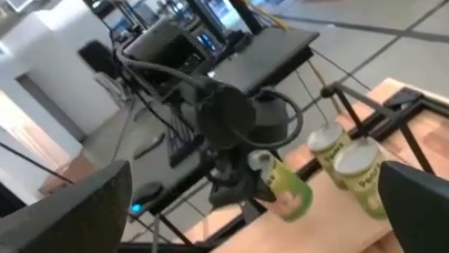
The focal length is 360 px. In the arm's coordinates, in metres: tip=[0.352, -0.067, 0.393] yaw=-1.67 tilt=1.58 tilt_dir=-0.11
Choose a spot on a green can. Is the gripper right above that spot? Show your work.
Green can: pixel (292, 192)
Where the gripper would land: below the image
Error right in the image ≈ -0.066 m
Error up in the image ≈ 0.351 m
Image right, in the arm's axes = (cos(yaw), sin(yaw)) = (cos(-1.67), sin(-1.67)) = (-0.099, -0.995)
Image up, in the arm's axes = (-sin(yaw), cos(yaw)) = (0.995, -0.099)
Move = error right × image right + error up × image up = -0.066 × (-0.099, -0.995) + 0.351 × (0.995, -0.099) = (0.356, 0.031) m
Target = tip + move = (0.352, -0.067) + (0.356, 0.031) = (0.708, -0.036) m
Distance to move = √(0.356² + 0.031²) = 0.357 m
Lined up (within 0.02 m)? 0.357 ≥ 0.02, so no
